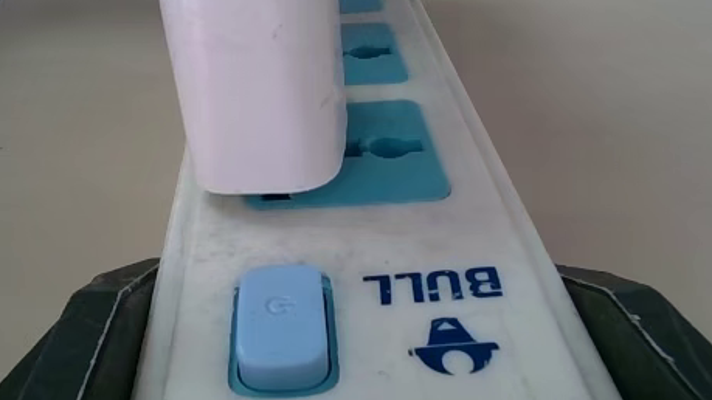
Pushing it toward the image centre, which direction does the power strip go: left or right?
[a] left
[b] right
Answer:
[a] left
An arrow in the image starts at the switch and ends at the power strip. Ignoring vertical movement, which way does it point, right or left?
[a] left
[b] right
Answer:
[b] right
